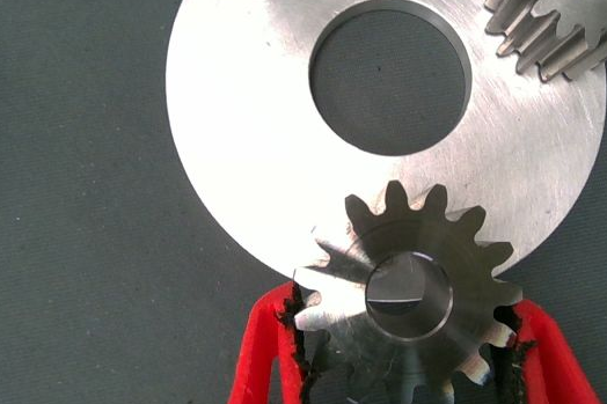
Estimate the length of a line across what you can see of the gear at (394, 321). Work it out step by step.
Actual size ≈ 4.0 cm
Edge pixels: (348, 388), (473, 208)
Apparent size = sqrt((473 - 348)^2 + (388 - 208)^2) = 219 px
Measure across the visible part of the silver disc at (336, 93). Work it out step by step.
Actual size ≈ 13.1 cm
Edge pixels: (168, 93), (605, 93)
Apparent size = 605 - 168 = 437 px
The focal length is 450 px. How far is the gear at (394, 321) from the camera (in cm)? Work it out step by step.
Depth = focal length * actual size / apparent size = 450 * 4.0 / 219 = 8.2 cm
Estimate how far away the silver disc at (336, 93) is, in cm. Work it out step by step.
Depth = focal length * actual size / apparent size = 450 * 13.1 / 437 = 13.5 cm
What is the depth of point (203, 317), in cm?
13.2
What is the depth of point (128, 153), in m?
0.136
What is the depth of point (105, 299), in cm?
13.1
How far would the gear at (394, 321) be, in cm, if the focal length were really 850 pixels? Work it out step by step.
Depth = focal length * actual size / apparent size = 850 * 4.0 / 219 = 15.5 cm
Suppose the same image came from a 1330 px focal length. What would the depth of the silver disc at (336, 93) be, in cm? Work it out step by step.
Depth = focal length * actual size / apparent size = 1330 * 13.1 / 437 = 39.9 cm
